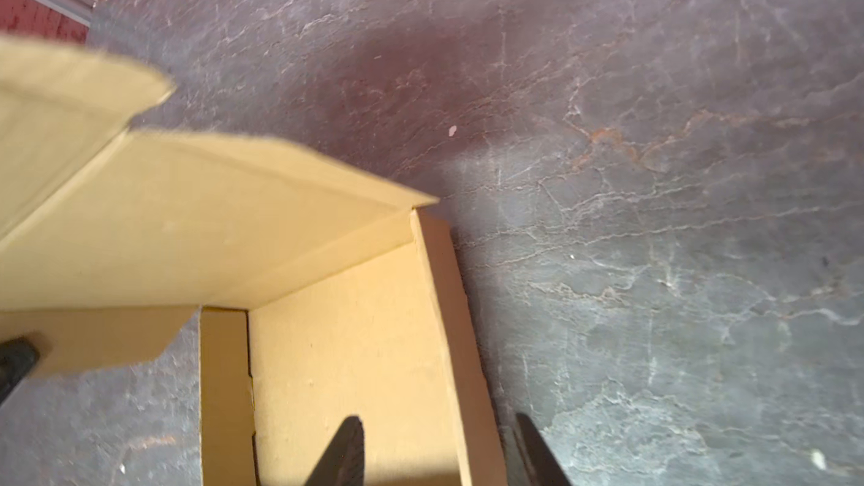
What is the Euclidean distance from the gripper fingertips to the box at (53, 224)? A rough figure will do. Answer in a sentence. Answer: The Euclidean distance from the gripper fingertips to the box at (53, 224) is 15cm.
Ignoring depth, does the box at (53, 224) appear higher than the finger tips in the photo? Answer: Yes.
